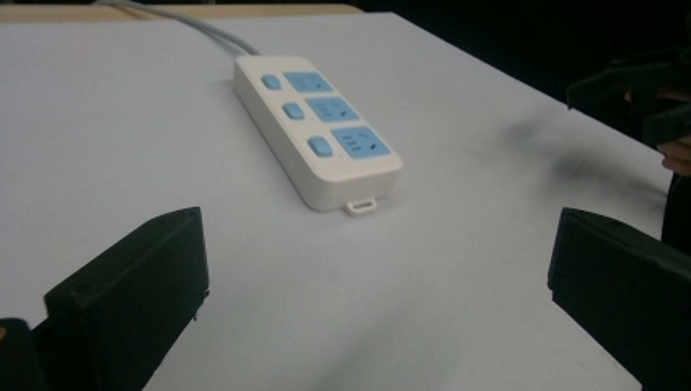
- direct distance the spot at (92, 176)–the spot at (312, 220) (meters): 0.130
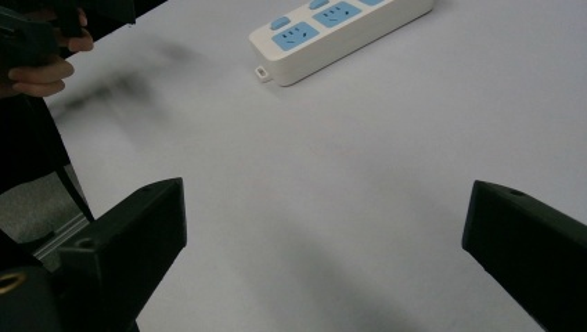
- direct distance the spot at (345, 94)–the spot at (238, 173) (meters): 0.103
